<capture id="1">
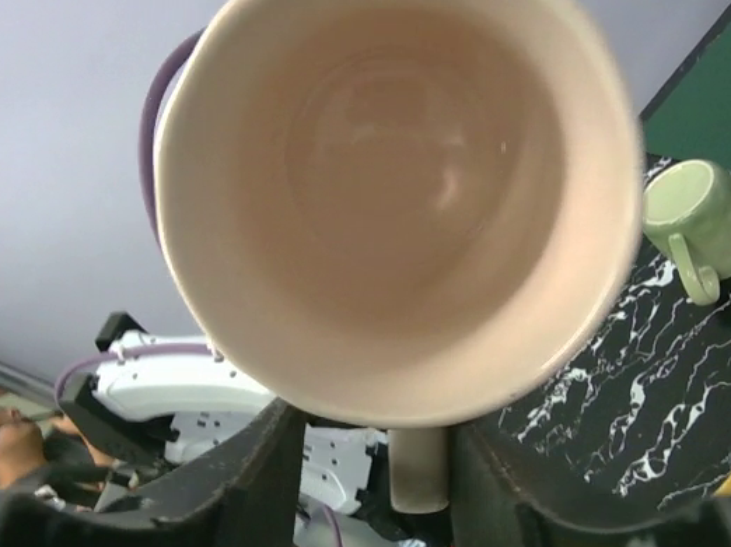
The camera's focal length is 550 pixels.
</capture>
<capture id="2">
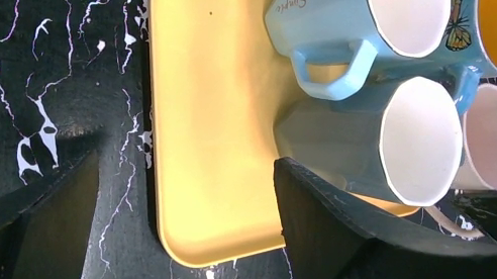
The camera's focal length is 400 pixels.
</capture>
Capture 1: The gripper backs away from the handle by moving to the left.
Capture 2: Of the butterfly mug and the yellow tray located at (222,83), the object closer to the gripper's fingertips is the yellow tray.
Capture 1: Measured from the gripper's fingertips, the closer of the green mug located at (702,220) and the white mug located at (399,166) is the white mug.
